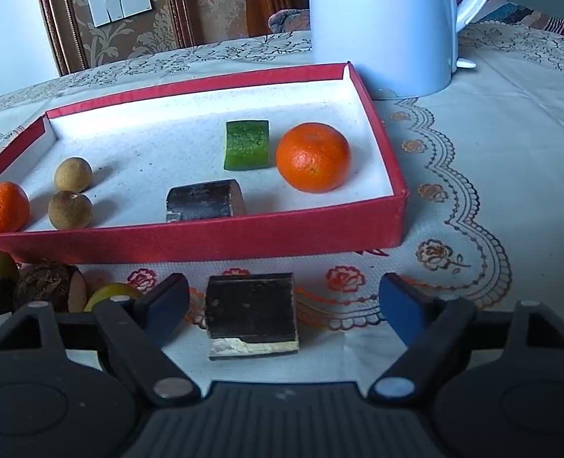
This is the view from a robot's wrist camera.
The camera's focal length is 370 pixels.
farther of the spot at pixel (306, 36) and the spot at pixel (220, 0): the spot at pixel (220, 0)
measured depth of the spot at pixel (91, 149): 0.31 meters
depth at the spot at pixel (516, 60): 0.38 meters
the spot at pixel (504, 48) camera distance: 0.42 meters
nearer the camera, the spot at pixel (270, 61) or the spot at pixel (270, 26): the spot at pixel (270, 61)
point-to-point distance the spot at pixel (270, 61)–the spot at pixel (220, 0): 0.82 meters
